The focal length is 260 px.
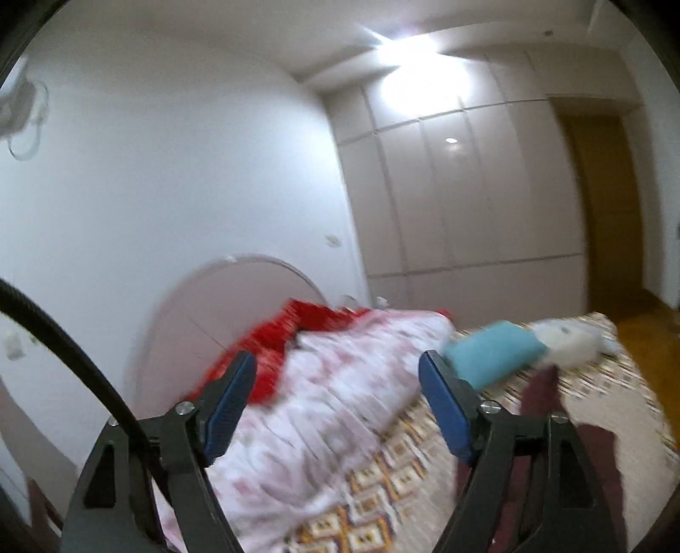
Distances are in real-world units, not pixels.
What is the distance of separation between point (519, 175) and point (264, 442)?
234.5 centimetres

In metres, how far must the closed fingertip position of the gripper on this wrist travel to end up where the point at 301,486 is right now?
0.659

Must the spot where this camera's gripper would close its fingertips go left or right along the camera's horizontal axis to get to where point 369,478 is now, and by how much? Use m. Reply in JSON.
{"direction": "right", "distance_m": 0.097}

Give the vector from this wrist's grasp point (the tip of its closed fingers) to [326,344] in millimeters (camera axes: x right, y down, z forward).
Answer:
(-55, 252, 1088)

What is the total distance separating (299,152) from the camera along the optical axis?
6.191 feet

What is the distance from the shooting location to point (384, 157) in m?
2.143

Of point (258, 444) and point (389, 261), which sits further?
point (389, 261)

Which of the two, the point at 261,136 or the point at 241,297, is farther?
the point at 261,136

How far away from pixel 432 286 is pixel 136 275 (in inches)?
87.09

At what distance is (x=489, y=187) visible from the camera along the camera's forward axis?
69.75 inches

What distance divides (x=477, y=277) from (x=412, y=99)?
168.7 cm

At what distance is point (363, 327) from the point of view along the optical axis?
1.403m

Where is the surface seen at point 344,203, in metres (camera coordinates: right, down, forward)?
(0.059, -0.767, 2.399)

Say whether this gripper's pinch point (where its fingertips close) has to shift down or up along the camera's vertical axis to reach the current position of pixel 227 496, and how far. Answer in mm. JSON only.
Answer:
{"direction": "down", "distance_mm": 473}

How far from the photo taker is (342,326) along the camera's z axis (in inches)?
55.58

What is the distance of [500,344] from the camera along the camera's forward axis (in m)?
0.929

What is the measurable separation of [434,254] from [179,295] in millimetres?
1965

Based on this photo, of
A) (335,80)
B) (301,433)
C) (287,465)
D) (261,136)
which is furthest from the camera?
(335,80)

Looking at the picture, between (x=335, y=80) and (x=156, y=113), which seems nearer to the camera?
(x=156, y=113)

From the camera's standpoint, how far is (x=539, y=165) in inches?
58.65

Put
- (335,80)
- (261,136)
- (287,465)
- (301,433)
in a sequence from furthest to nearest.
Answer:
1. (335,80)
2. (261,136)
3. (301,433)
4. (287,465)

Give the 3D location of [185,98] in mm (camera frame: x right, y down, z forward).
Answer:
(-870, -1055, 1017)

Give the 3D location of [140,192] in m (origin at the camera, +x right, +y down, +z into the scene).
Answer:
(-0.895, -0.415, 0.880)

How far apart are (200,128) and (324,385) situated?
1454mm

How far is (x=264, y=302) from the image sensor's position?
4.682ft

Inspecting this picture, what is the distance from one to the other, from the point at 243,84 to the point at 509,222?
7.600 ft

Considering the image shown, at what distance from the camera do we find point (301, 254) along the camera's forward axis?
1.826 meters
